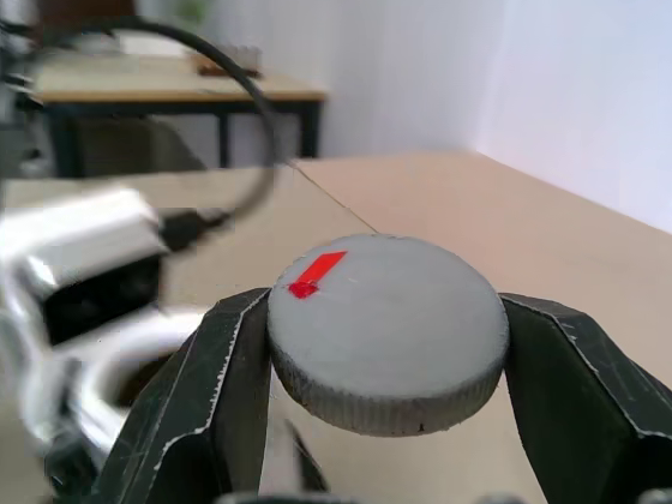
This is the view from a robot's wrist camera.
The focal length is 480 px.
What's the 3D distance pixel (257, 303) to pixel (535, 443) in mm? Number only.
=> 56
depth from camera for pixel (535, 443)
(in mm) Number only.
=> 79
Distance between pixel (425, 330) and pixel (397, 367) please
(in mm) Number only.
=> 10
